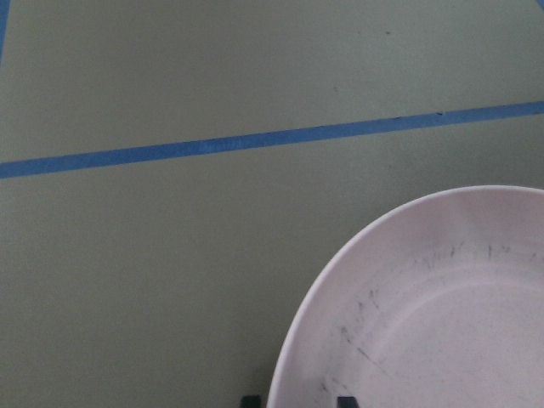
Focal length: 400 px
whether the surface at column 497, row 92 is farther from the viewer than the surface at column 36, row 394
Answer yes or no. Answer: Yes.
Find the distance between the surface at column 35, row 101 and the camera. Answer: 23.0 cm.
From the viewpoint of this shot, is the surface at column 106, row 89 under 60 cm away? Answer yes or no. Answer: Yes.
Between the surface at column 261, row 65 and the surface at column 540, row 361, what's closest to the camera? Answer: The surface at column 540, row 361.
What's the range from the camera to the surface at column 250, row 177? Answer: 21.8 cm.
